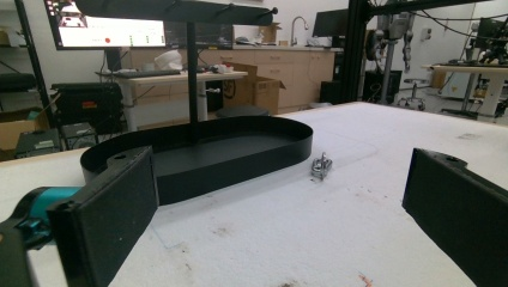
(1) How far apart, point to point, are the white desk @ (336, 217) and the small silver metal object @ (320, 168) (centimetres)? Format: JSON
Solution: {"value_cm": 9.3}
